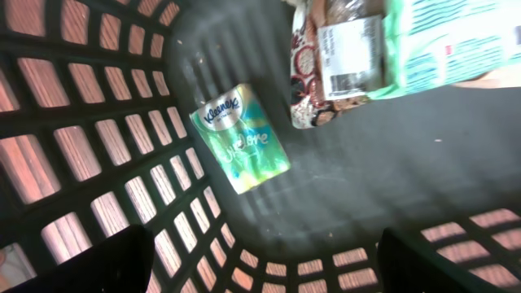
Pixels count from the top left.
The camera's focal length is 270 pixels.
Q1. Tell me the distance from the viewpoint to the green packet at (230, 122). Use a full sentence.
A1. The camera is separated from the green packet at (230, 122) by 7.8 in.

Q2. What's the physical length of the green packet at (230, 122)? Use a full sentence.
A2. The true length of the green packet at (230, 122), not its pixel size, is 2.9 in.

Q3. What would you say the width of the green packet at (230, 122) is? Use a full sentence.
A3. The estimated width of the green packet at (230, 122) is 2.0 in.

